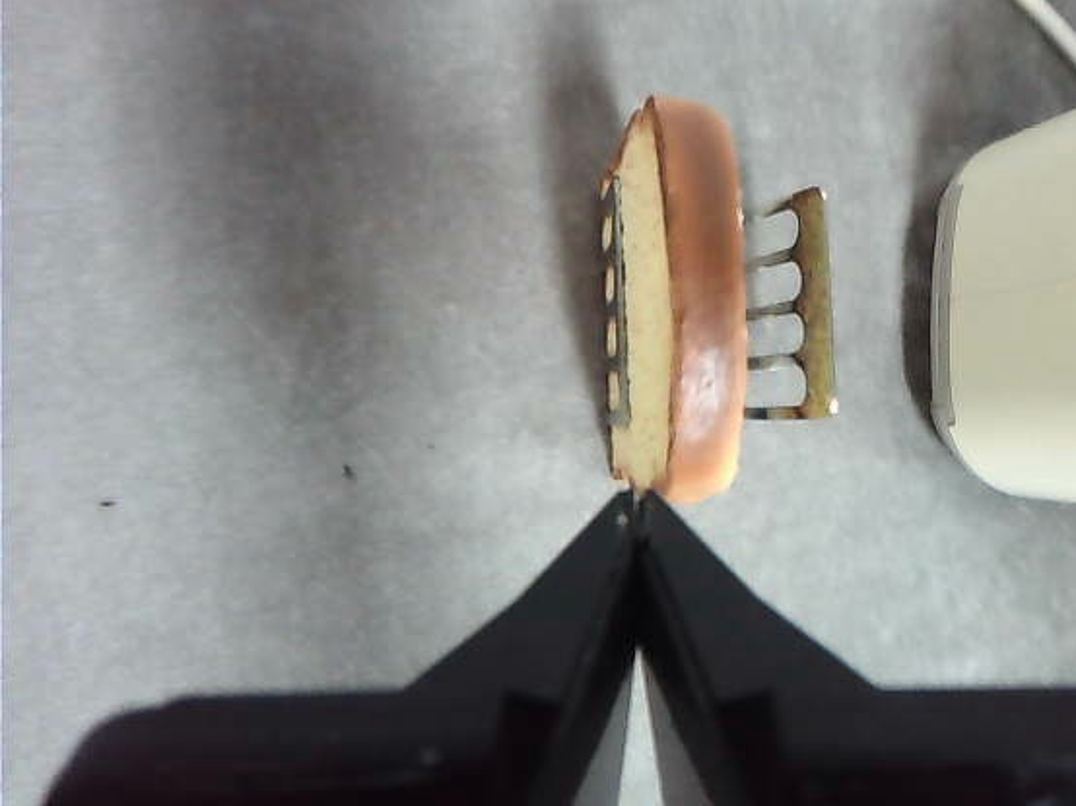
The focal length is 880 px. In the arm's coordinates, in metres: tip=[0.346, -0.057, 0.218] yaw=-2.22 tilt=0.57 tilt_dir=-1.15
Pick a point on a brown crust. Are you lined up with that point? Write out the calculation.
Brown crust: at (702, 185)
Going straight down, the gripper lands at: (475, 497)
Gap right in the picture ≈ 0.034 m
Gap up in the picture ≈ 0.075 m
Picture right, in the arm's axes = (cos(yaw), sin(yaw)) = (cos(-2.22), sin(-2.22)) = (-0.605, -0.797)
Picture up, in the arm's axes = (-sin(yaw), cos(yaw)) = (0.797, -0.605)
Move = gap right × picture right + gap up × picture up = 0.034 × (-0.605, -0.797) + 0.075 × (0.797, -0.605) = (0.039, -0.072) m
Goal = tip + move = (0.346, -0.057) + (0.039, -0.072) = (0.385, -0.129) m
Length of the move = √(0.039² + (-0.072)²) = 0.082 m
Lined up (within 0.02 m)? 0.082 ≥ 0.02, so no
